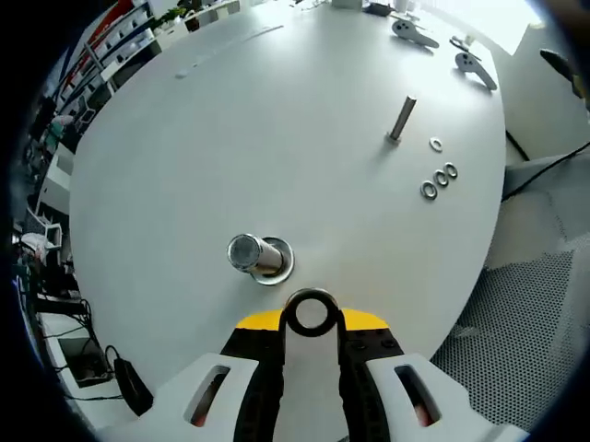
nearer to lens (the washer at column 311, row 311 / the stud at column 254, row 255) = The stud
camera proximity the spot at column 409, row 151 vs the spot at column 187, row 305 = The spot at column 187, row 305
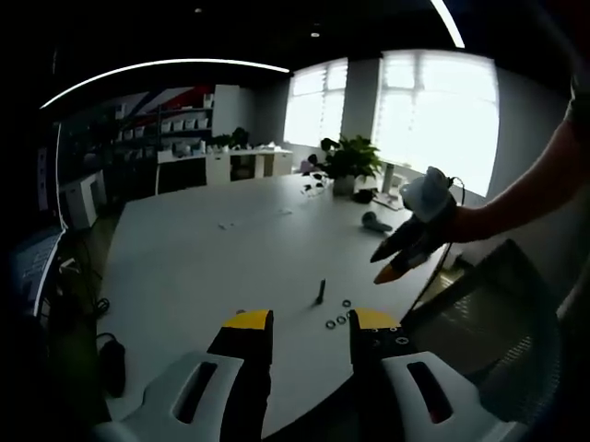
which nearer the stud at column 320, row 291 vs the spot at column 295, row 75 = The stud at column 320, row 291
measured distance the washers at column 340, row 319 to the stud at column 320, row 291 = 71 mm
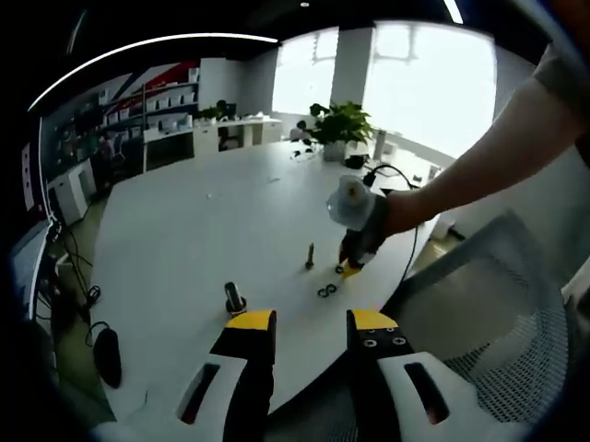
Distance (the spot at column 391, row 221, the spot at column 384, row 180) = 702 mm
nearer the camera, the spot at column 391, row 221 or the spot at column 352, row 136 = The spot at column 391, row 221
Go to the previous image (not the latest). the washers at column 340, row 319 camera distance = 344 mm
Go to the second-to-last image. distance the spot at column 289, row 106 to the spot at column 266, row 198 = 4186 mm
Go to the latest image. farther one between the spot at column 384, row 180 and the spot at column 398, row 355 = The spot at column 384, row 180
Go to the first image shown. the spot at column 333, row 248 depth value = 154 mm
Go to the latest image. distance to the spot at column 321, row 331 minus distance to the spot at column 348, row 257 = -78 mm
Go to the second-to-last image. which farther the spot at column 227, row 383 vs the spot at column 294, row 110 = The spot at column 294, row 110
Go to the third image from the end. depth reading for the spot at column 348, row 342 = 71 mm
